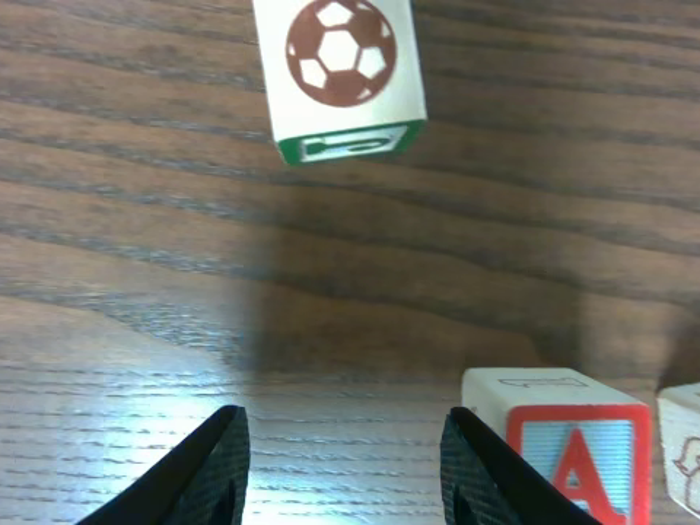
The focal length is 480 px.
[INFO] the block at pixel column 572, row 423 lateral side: Right
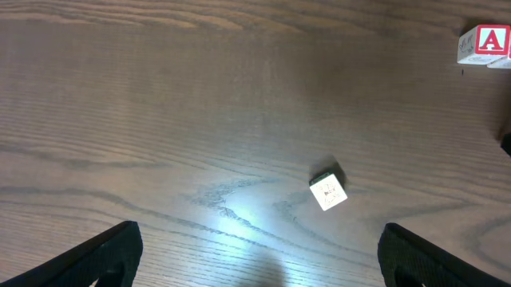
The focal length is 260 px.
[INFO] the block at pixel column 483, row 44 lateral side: Right
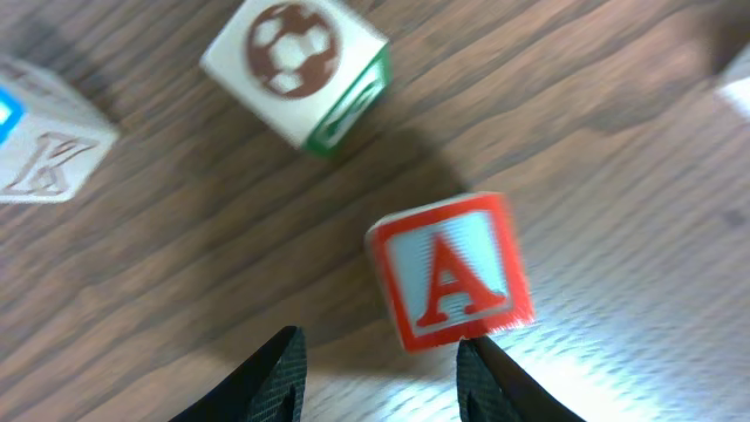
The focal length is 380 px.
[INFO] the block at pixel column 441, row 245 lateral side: Right
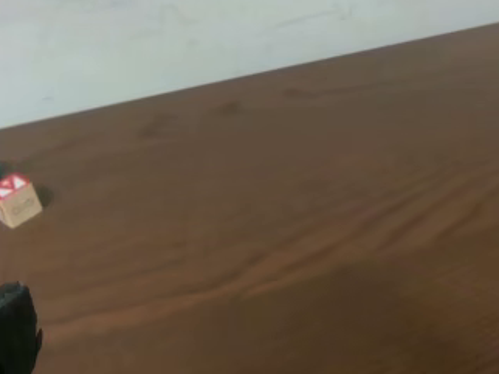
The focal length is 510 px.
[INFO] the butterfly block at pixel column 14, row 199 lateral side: Left
